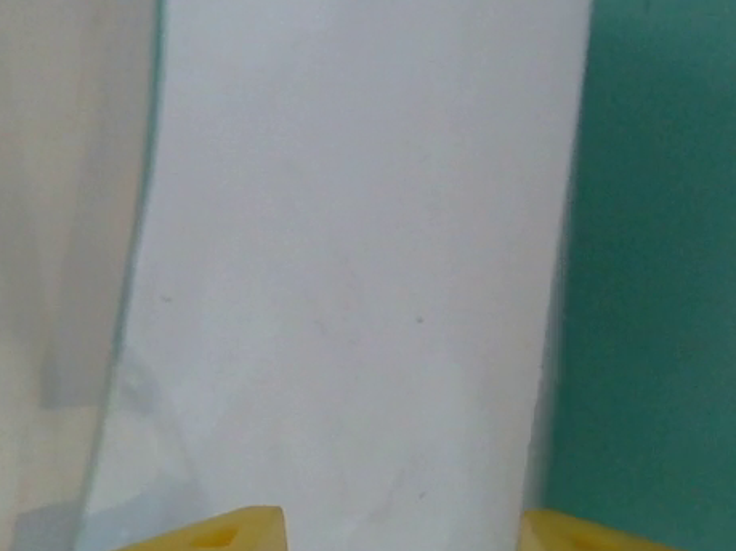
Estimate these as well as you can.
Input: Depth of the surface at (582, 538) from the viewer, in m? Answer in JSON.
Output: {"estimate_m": 0.077}
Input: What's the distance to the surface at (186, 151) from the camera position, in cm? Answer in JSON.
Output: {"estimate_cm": 23.7}
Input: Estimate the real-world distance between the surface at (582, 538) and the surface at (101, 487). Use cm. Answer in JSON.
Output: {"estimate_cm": 24.5}
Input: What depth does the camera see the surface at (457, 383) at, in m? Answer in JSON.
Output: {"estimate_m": 0.152}
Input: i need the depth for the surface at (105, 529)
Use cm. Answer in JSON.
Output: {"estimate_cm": 26.5}
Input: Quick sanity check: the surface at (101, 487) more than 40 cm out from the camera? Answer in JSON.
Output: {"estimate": false}
